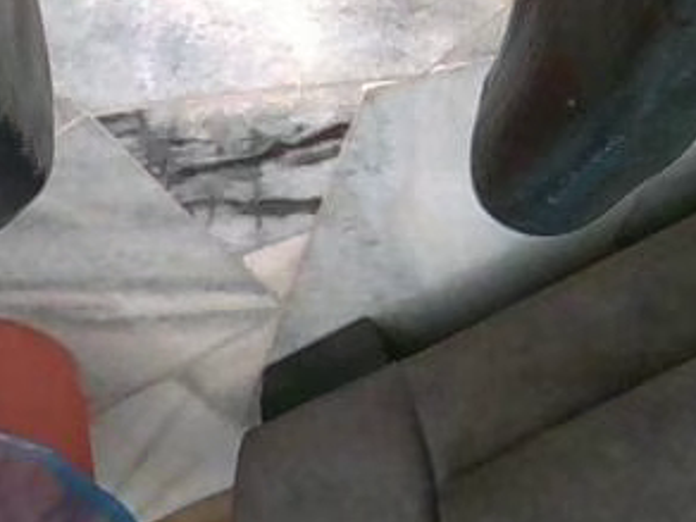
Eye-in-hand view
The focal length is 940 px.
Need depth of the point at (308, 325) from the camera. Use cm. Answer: 93.4 cm
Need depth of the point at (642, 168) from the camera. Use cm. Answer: 8.8 cm
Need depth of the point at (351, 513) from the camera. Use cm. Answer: 78.3 cm
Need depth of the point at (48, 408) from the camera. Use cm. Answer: 81.6 cm
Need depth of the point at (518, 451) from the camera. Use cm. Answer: 74.0 cm
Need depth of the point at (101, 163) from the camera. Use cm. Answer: 75.9 cm
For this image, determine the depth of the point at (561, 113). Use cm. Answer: 8.7 cm
